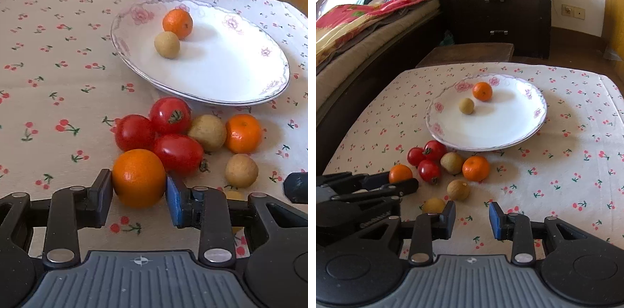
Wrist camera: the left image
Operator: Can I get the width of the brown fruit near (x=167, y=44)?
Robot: 2.6 cm
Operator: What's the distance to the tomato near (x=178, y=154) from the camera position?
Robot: 17.4 cm
